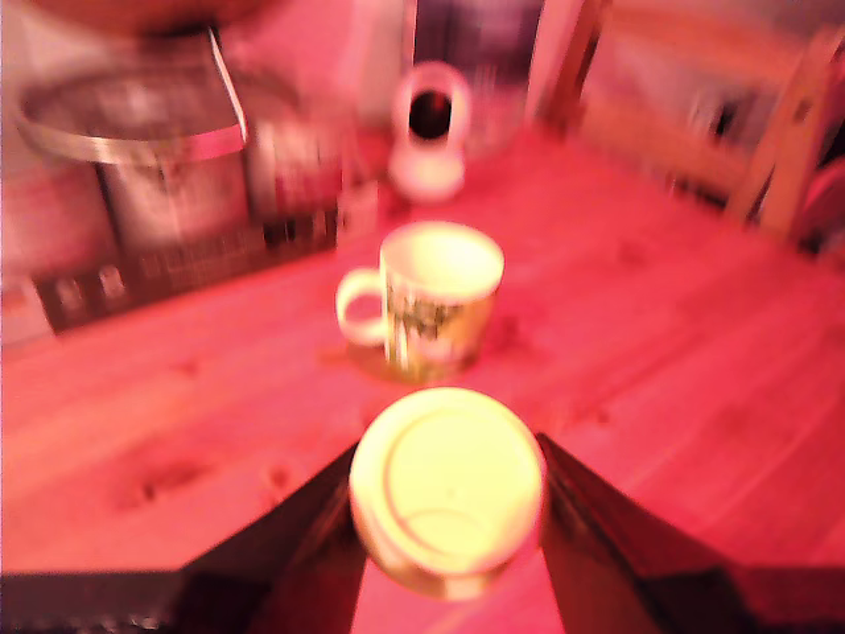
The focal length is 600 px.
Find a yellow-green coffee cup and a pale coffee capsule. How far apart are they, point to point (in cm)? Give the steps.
Yellow-green coffee cup: at (429, 297), depth ≈ 33.1 cm
Pale coffee capsule: at (445, 485), depth ≈ 10.5 cm
Difference in the image plane ≈ 4.0 cm
Depth difference = 33.1 - 10.5 = 22.6 cm
Total distance = sqrt(difference in the image plane^2 + depth difference^2) = sqrt(4.0^2 + 22.6^2) = 23.0 cm
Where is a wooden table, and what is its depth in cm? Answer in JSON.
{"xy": [685, 344], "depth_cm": 44.5}
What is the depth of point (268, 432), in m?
0.350
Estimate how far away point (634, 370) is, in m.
0.418
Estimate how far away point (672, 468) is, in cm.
36.0
